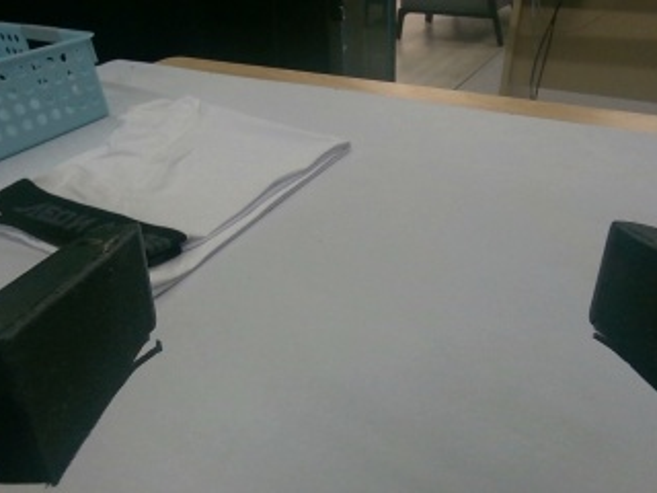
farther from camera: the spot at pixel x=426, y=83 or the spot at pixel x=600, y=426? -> the spot at pixel x=426, y=83
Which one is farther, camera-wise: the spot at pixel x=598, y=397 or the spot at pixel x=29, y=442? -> the spot at pixel x=598, y=397
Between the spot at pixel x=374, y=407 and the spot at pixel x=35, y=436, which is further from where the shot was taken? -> the spot at pixel x=374, y=407
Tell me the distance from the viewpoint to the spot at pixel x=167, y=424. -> 19.4cm
